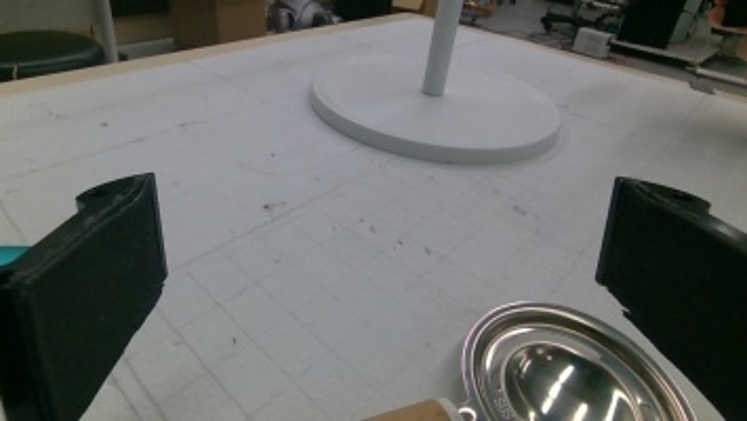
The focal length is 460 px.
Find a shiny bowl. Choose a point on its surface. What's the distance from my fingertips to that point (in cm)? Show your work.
Where the fingertips would meet: at (373, 198), depth ~ 11.4 cm
Shiny bowl: at (552, 367), depth ~ 16.8 cm
Ahead = object depth - fingertip depth = 16.8 - 11.4 = 5.4 cm
Right of the fingertips ~ 7.1 cm
Down from the fingertips ~ 6.6 cm
Total distance = sqrt(ahead**2 + right**2 + down**2) = sqrt(5.4**2 + 7.1**2 + 6.6**2) = 11.1 cm
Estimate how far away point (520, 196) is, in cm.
28.4
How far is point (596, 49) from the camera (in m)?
3.112
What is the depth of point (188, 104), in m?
0.369
